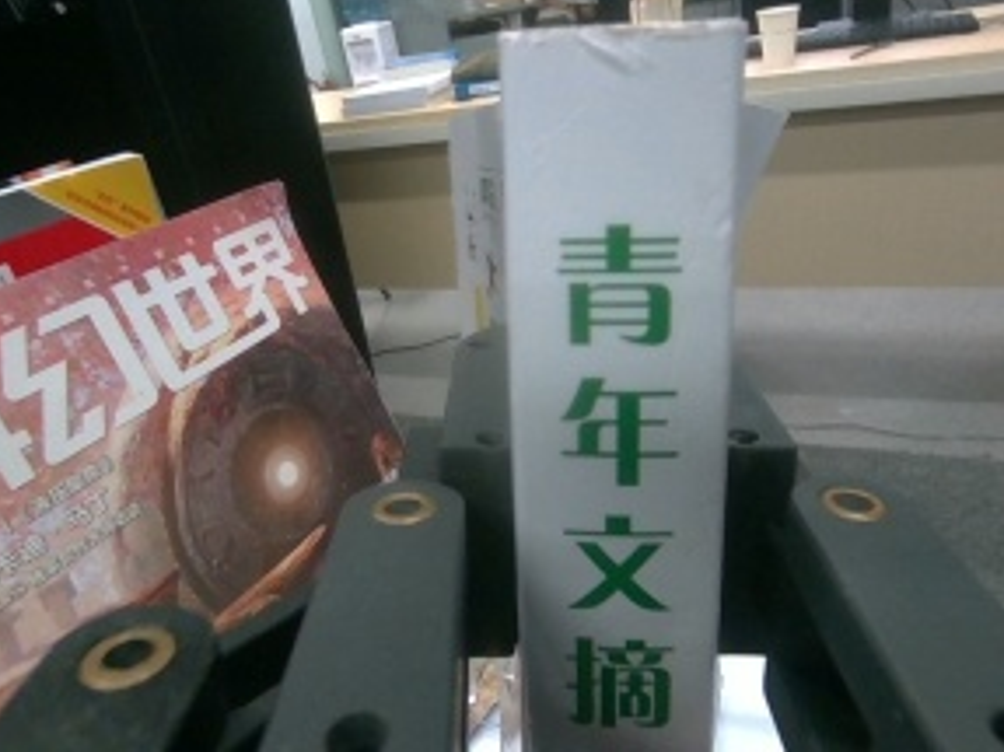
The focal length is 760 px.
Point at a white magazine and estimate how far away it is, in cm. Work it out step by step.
Location: (627, 386)
Opposite edges: (512, 381), (729, 389)
Span in pixels = √((729 − 512)² + (389 − 381)²) = 217 px
Actual span ≈ 1.9 cm
Depth = focal length × actual span ÷ span in pixels = 760 × 1.9 ÷ 217 = 6.7 cm
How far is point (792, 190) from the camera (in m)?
1.397
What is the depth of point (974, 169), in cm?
127.6
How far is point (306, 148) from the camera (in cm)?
128.0
